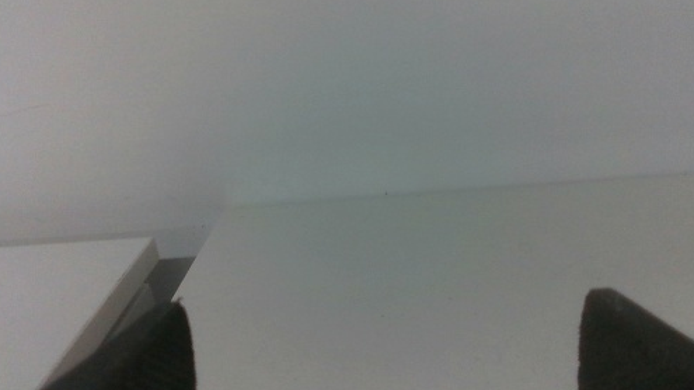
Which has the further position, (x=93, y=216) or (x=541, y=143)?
(x=93, y=216)

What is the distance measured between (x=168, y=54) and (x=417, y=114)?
0.247 m

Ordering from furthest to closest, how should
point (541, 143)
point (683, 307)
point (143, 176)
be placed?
point (143, 176), point (541, 143), point (683, 307)

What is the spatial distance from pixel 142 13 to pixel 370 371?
399 mm

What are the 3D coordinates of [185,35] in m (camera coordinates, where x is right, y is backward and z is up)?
(-0.153, -0.608, 0.151)

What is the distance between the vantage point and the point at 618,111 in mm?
610

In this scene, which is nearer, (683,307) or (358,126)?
(683,307)

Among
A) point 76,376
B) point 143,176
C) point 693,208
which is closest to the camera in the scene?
point 76,376

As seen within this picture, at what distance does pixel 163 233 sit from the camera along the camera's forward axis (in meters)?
0.705

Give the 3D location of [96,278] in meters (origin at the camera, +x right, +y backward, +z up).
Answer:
(-0.221, -0.573, -0.073)

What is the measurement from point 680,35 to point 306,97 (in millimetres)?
356

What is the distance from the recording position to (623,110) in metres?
0.609

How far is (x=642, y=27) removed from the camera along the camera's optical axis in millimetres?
574

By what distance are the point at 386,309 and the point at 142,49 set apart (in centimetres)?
34.9

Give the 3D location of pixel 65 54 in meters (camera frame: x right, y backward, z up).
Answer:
(-0.271, -0.623, 0.136)

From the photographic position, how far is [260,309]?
0.495 meters

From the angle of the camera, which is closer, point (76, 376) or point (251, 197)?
point (76, 376)

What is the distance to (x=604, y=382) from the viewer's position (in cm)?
10.6

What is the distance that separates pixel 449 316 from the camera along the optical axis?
0.454 metres

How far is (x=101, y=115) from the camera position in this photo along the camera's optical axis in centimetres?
64.9

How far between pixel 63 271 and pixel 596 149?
1.712 ft

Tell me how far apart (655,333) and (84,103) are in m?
0.639

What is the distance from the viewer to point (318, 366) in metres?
0.422
